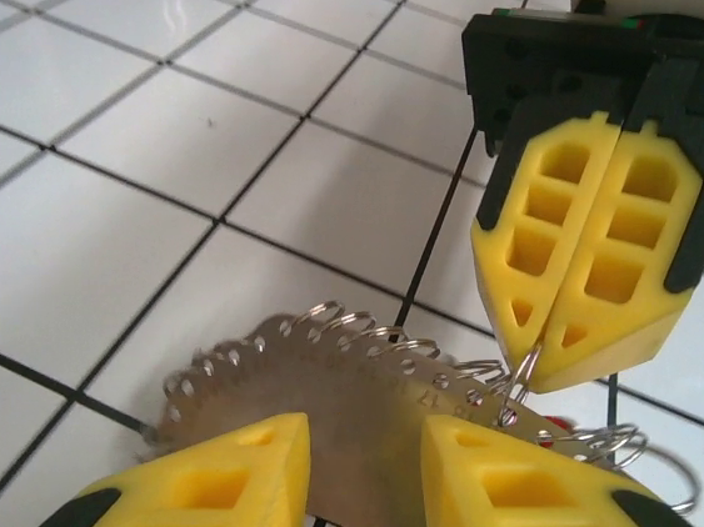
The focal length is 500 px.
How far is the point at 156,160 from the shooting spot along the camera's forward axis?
263mm

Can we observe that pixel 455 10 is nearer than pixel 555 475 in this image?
No

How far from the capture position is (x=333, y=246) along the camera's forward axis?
0.25 meters

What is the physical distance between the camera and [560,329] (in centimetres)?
11.2

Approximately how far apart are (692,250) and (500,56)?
7.4 cm

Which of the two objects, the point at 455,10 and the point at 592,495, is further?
the point at 455,10

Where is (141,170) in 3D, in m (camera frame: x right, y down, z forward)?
(-0.109, -0.048, 0.256)

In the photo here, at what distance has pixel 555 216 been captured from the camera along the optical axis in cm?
12.1

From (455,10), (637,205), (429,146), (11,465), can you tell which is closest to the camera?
(637,205)

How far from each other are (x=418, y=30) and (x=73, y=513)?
0.42m

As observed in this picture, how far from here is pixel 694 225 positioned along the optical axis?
104mm

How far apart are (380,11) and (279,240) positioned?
26.9 centimetres

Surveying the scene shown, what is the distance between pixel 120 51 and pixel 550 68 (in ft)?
0.94

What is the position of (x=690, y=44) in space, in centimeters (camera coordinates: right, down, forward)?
(8.0, -5.2, 11.4)

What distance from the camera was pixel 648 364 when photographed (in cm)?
23.3

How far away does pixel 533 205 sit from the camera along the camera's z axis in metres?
0.12

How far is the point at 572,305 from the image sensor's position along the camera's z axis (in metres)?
0.11
